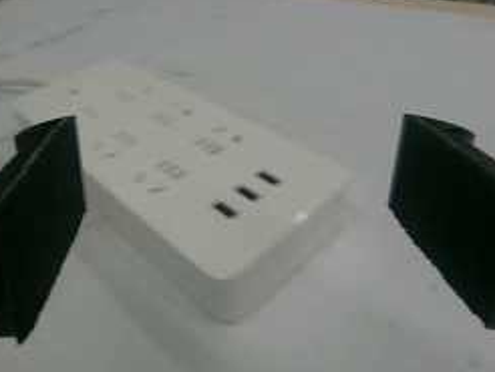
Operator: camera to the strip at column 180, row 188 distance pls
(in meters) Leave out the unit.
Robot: 0.207
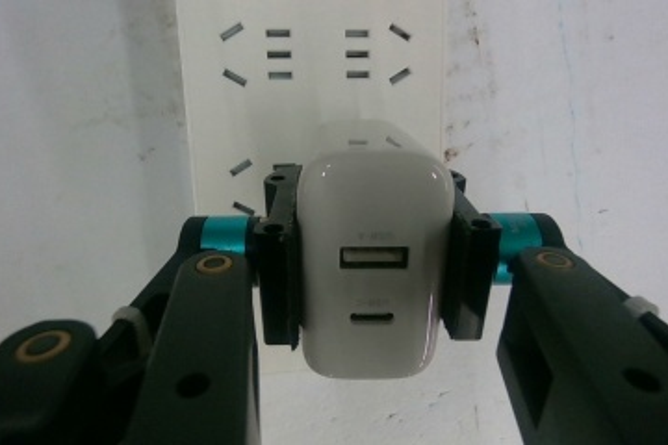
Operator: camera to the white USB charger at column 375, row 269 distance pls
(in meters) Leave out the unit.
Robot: 0.088
